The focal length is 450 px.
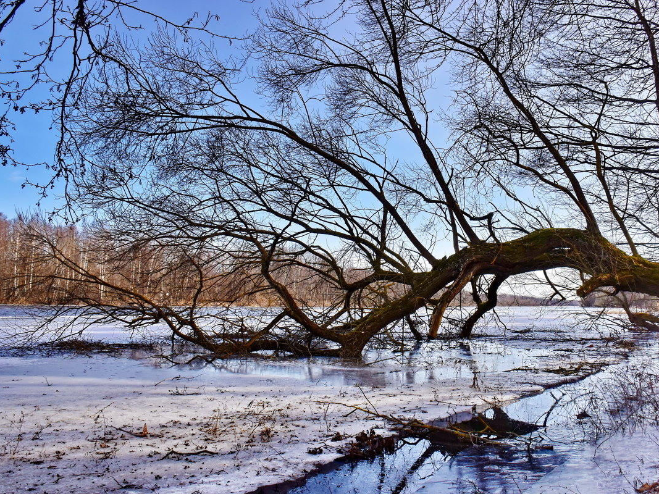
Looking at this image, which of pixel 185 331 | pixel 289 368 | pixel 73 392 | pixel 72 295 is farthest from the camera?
pixel 185 331

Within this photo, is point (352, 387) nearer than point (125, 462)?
No

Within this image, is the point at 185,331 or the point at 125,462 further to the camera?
the point at 185,331

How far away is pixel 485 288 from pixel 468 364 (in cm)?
305

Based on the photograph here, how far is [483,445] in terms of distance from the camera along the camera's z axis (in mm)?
4613

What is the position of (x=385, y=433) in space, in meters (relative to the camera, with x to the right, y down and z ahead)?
(0.61, 2.00, 4.83)

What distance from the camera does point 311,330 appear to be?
10.3 metres

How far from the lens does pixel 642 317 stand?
16.1 meters

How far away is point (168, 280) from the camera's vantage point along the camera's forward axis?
474 inches

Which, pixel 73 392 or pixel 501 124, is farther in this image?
pixel 501 124

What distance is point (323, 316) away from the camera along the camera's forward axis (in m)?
11.8

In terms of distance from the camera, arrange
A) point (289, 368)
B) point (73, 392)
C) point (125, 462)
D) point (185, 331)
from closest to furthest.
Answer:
point (125, 462), point (73, 392), point (289, 368), point (185, 331)

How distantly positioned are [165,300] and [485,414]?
27.9 ft

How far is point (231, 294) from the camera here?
11.7 metres

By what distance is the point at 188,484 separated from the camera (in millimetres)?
3426

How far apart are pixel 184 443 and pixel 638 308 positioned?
19763 mm

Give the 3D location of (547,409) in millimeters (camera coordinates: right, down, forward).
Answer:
(2933, 2188, 5989)

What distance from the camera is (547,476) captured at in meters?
3.77

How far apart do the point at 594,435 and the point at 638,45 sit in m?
9.04

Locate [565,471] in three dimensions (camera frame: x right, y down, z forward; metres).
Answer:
(2.05, 1.95, 3.87)

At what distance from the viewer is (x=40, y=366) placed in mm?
9420

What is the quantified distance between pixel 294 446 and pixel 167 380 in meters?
4.28

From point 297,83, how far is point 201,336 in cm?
700
